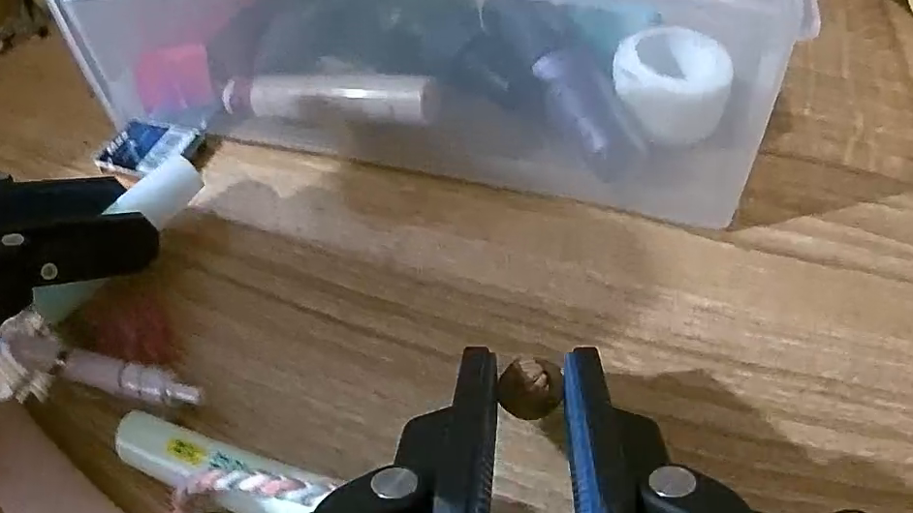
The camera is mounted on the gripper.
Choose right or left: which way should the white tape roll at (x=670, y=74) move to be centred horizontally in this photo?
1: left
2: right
1
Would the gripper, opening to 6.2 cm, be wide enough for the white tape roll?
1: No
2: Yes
2
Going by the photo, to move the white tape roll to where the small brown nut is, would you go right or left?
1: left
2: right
1
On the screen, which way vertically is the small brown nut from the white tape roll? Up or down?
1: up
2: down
2
